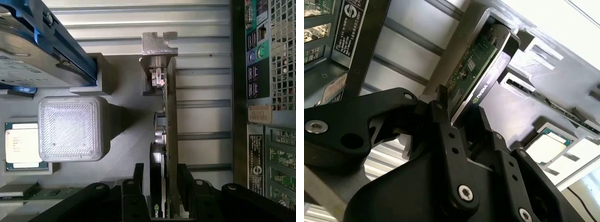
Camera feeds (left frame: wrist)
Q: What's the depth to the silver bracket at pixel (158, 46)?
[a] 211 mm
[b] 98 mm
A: b
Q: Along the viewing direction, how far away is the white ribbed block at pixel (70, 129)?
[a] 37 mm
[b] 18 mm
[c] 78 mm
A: c
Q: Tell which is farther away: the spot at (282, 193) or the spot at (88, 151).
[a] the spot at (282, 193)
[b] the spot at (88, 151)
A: a
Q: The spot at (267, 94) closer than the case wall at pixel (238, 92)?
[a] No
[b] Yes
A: b
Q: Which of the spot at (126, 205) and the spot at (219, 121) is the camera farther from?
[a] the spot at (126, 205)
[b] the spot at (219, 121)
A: b
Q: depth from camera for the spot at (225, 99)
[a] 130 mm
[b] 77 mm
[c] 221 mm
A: c
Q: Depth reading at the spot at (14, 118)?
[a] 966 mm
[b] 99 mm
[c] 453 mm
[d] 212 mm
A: d
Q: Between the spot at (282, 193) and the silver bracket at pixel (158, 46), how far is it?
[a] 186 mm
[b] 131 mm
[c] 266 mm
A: a
